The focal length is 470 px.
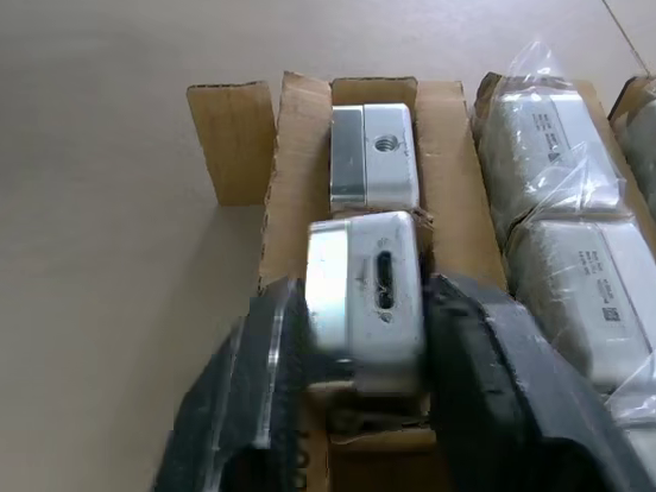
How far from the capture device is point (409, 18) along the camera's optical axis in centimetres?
22.8

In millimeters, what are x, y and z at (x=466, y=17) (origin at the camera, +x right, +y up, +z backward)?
(66, 108, -227)

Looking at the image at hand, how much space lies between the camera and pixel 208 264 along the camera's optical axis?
0.152 metres

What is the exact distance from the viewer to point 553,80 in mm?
129

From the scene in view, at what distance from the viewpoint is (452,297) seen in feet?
0.269

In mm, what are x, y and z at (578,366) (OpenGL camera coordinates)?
(47, -22, -88)

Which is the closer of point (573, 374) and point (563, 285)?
point (573, 374)

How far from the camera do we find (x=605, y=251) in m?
0.099

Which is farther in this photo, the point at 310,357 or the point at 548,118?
the point at 548,118

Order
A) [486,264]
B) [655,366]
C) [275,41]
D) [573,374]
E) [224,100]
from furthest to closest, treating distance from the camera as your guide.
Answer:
[275,41] > [224,100] > [486,264] > [655,366] > [573,374]

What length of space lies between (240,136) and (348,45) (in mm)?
99

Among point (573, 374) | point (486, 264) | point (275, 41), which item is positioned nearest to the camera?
point (573, 374)

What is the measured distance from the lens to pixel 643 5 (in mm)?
226

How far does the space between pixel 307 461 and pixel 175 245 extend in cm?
9.5

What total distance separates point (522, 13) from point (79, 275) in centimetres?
22.4

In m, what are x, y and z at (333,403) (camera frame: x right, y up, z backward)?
(0.001, -0.029, -0.088)

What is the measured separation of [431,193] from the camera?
0.125m

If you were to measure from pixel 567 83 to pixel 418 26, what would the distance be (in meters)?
0.114

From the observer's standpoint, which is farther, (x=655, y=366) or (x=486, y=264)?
(x=486, y=264)

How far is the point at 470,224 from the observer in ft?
0.392

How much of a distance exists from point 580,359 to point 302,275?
0.198 ft

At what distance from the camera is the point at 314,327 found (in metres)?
0.089

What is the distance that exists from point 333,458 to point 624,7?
245 mm
